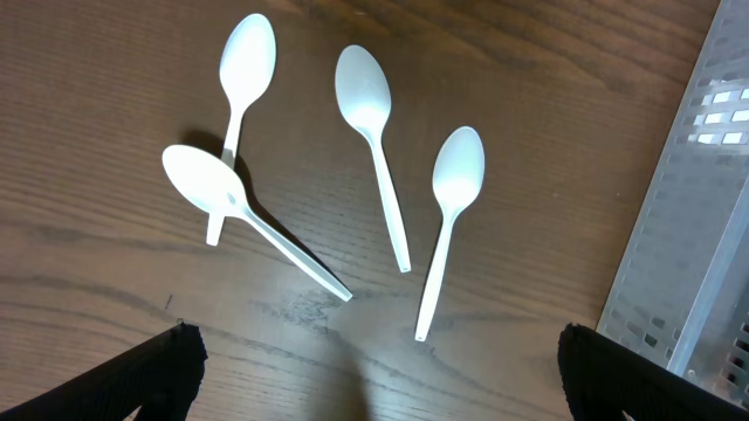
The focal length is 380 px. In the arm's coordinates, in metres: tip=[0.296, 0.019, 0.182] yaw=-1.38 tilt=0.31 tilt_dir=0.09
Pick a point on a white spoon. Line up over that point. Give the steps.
White spoon: at (363, 91)
Where the gripper would land: (367, 217)
Gap right in the picture: about -0.004 m
Gap up in the picture: about 0.090 m
Picture right, in the arm's axes = (cos(yaw), sin(yaw)) = (cos(-1.38), sin(-1.38)) = (0.190, -0.982)
Picture up, in the arm's axes = (-sin(yaw), cos(yaw)) = (0.982, 0.190)
Move = gap right * picture right + gap up * picture up = -0.004 * (0.190, -0.982) + 0.090 * (0.982, 0.190) = (0.088, 0.021) m
Target = tip + move = (0.296, 0.019) + (0.088, 0.021) = (0.384, 0.040) m
Distance to move = sqrt(0.088^2 + 0.021^2) = 0.090 m
Already lined up (within 0.02 m)? 0.090 >= 0.02, so no
